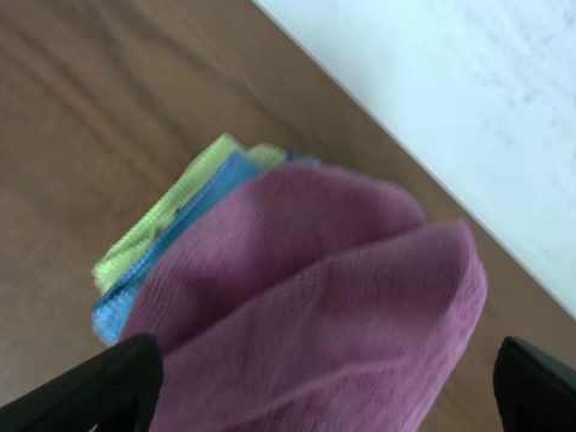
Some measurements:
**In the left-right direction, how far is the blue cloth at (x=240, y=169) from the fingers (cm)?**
left: 4 cm

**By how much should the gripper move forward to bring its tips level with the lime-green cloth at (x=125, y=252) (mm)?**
roughly 96 mm

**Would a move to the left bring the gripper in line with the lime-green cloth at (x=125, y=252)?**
yes

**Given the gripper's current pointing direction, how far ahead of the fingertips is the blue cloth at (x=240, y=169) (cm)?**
roughly 12 cm

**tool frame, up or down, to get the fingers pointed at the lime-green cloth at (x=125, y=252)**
down

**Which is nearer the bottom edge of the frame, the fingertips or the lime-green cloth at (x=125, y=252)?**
the fingertips

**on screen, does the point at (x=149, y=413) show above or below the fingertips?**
below

